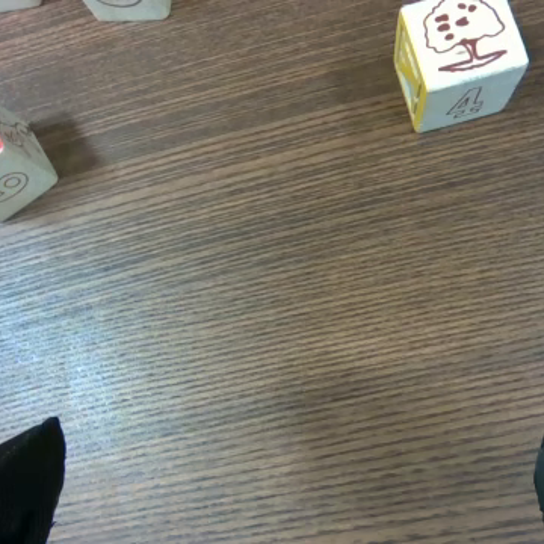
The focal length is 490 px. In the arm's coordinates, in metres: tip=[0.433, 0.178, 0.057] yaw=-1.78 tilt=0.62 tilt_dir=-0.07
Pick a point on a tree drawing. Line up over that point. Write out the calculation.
Tree drawing: pixel (461, 21)
Spot straight below the gripper: (322, 415)
Offset right in the picture ≈ 0.044 m
Offset up in the picture ≈ 0.116 m
Picture right, in the arm's axes = (cos(yaw), sin(yaw)) = (cos(-1.78), sin(-1.78)) = (-0.208, -0.978)
Picture up, in the arm's axes = (-sin(yaw), cos(yaw)) = (0.978, -0.208)
Move = offset right * picture right + offset up * picture up = 0.044 * (-0.208, -0.978) + 0.116 * (0.978, -0.208) = (0.104, -0.067) m
New position = tip + move = (0.433, 0.178) + (0.104, -0.067) = (0.537, 0.111) m
Distance to move = sqrt(0.104^2 + (-0.067)^2) = 0.124 m
Lined up already (within 0.02 m)? 0.124 >= 0.02, so no
